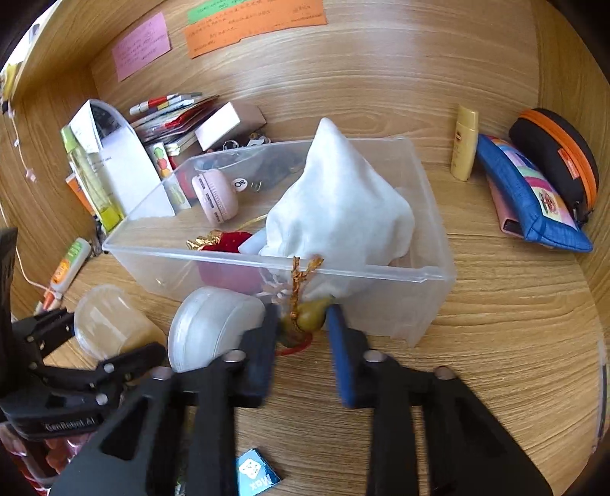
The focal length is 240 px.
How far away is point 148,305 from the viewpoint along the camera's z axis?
195 millimetres

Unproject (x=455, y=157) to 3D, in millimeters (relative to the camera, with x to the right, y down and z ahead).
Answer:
(206, -129, 247)

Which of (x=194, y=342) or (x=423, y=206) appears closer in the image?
(x=194, y=342)

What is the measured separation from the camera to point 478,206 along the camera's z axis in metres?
0.214

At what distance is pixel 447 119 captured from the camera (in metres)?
0.238

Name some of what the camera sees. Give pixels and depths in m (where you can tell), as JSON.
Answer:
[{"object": "yellow tube", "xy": [464, 143], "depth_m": 0.215}, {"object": "orange-rimmed black case", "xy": [556, 152]}, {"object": "blue pouch", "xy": [530, 198]}, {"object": "small olive gourd charm", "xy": [311, 318], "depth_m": 0.109}]

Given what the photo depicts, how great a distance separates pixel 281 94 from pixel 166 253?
270 mm

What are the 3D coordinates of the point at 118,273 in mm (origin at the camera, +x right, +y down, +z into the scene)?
(-238, 27, 238)

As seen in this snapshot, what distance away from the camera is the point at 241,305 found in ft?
0.378

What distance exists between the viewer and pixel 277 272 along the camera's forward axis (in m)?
0.106

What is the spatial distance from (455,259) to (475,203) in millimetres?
106

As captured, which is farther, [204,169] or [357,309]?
[204,169]

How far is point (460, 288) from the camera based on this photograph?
0.154 meters

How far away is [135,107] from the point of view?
9.96 inches

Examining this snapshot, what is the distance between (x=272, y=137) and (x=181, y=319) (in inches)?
11.82

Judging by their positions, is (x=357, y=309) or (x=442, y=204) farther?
(x=442, y=204)

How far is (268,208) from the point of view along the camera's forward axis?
0.872 feet

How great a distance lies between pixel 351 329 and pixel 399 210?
2.84 inches
